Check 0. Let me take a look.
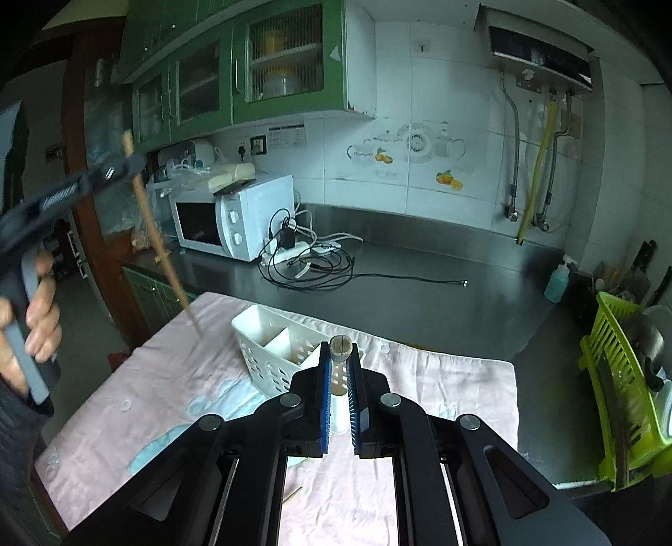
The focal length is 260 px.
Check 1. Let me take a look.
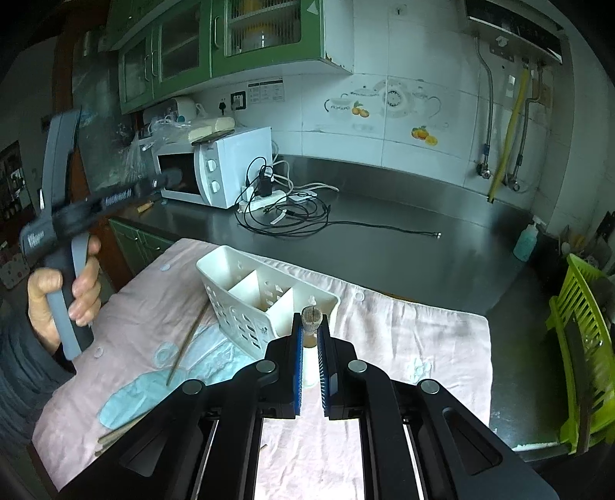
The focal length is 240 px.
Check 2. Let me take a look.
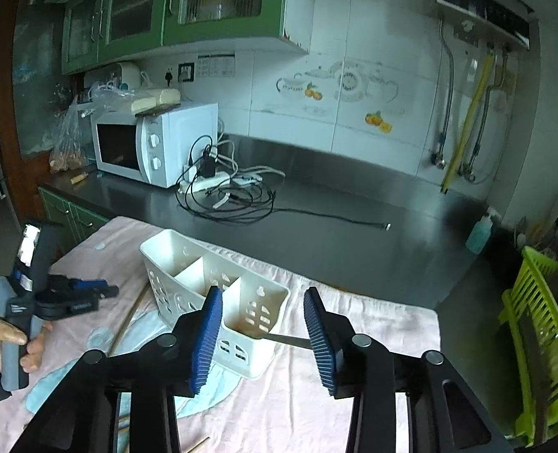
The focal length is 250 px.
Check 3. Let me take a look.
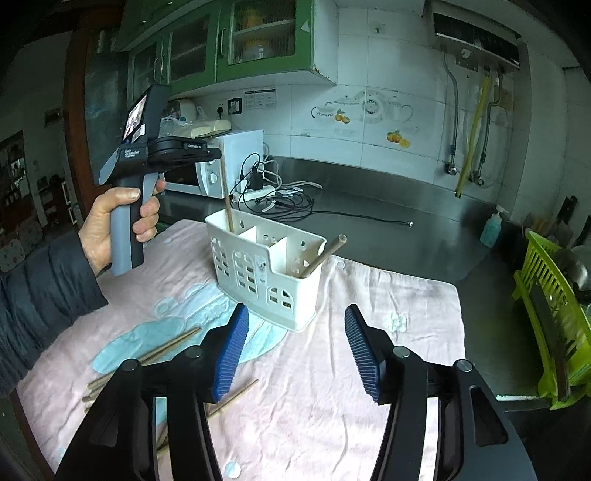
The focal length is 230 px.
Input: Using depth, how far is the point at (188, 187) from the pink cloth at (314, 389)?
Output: 90.0 cm
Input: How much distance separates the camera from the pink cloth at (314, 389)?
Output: 26.2 cm
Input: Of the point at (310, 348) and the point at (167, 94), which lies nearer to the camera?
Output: The point at (167, 94)
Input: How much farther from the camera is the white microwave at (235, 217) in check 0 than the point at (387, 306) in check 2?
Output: 31.0 cm
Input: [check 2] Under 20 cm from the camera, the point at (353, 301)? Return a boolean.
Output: False
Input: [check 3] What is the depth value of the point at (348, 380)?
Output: 27.2 cm
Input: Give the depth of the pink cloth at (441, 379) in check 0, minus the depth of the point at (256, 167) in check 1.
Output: -39.1 cm
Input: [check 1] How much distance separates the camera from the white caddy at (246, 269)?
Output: 33.0 cm
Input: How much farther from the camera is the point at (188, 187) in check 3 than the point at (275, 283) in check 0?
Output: 13.0 cm
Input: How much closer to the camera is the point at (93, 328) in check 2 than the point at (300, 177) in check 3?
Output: 70.6 cm
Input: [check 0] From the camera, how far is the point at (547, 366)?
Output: 43.1 cm
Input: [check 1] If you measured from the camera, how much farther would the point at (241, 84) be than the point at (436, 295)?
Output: 34.0 cm
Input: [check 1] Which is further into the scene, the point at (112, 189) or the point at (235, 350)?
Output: The point at (235, 350)
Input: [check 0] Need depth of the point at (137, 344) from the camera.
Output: 119.4 cm
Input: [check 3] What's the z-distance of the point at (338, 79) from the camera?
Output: 73.3 cm
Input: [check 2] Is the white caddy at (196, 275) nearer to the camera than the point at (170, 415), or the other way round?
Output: The point at (170, 415)
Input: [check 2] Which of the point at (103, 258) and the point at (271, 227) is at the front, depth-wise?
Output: The point at (103, 258)
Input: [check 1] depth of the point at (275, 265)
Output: 52.0 cm
